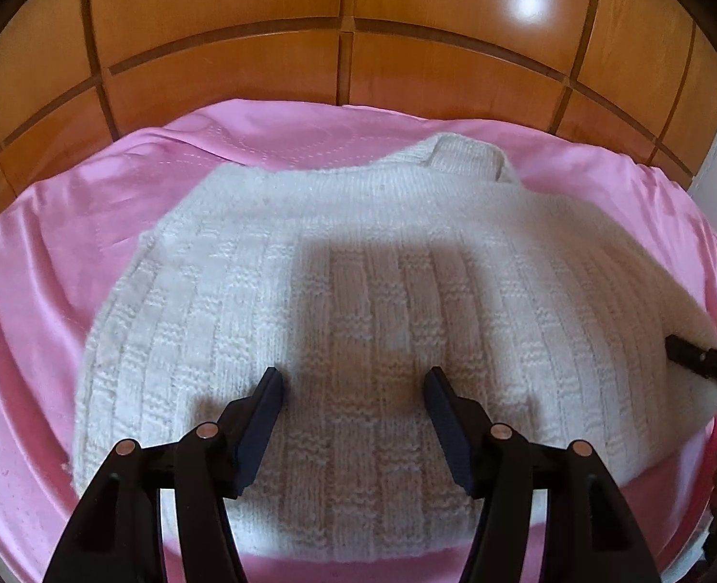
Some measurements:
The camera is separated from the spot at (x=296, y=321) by 12.6 cm.
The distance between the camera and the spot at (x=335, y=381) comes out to 11.3 cm.
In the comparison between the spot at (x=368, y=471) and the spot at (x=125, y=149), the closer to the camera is the spot at (x=368, y=471).
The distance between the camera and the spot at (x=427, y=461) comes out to 9.6 cm.
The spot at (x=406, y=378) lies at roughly 11.4 cm from the camera.
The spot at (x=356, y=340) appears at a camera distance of 12.4 cm.
